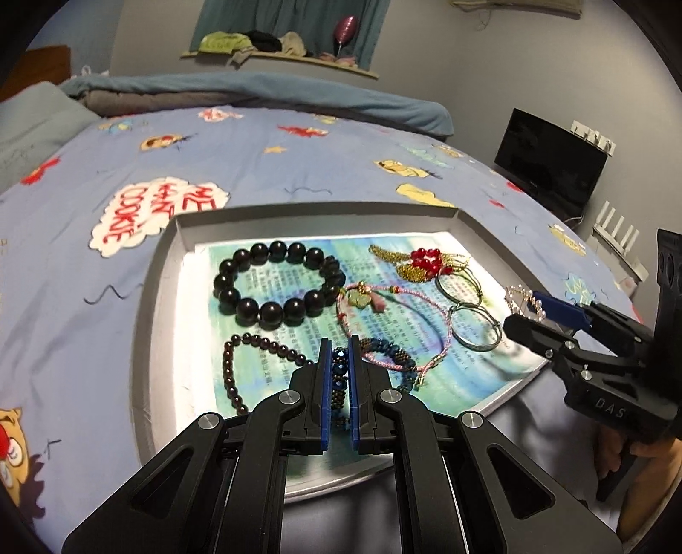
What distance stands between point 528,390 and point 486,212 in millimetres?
361

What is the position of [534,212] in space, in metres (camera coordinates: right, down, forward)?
(0.528, -0.190, 0.556)

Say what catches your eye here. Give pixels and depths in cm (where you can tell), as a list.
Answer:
- rolled blanket (256,90): 75.5 cm
- dark red bead bracelet (243,345)
- blue cartoon-print sheet (299,171): 35.7 cm
- big black bead bracelet (277,284)
- blue beaded bracelet (386,349)
- dark monitor (549,162): 104.2 cm

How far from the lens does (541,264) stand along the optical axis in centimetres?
31.4

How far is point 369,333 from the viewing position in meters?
0.167

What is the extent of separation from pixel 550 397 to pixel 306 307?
20.0cm

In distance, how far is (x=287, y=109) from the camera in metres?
0.845

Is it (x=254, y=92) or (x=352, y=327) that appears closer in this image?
(x=352, y=327)

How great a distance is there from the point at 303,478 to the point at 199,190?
11.52 inches

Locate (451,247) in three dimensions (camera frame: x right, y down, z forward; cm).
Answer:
(12.2, -3.7, 26.9)

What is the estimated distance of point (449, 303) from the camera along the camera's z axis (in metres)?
0.204

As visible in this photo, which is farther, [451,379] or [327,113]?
[327,113]

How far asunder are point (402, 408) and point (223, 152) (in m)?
0.446

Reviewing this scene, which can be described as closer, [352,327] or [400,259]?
[352,327]

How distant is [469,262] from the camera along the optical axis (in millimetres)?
255

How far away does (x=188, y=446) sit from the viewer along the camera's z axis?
0.050 m

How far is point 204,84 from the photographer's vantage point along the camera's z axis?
0.660m

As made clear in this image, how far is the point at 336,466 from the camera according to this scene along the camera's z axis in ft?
0.329
